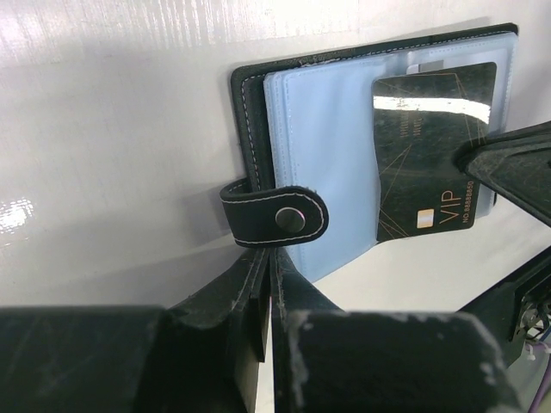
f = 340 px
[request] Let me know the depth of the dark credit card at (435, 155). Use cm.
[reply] Around 16.2 centimeters.
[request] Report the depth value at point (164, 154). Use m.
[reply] The depth is 0.115 meters.
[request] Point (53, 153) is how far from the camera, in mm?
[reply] 99 millimeters.
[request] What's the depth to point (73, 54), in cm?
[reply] Maybe 9.3 centimeters.
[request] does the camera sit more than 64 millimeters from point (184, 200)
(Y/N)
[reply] Y
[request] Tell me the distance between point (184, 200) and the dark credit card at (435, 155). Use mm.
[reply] About 119 millimeters.
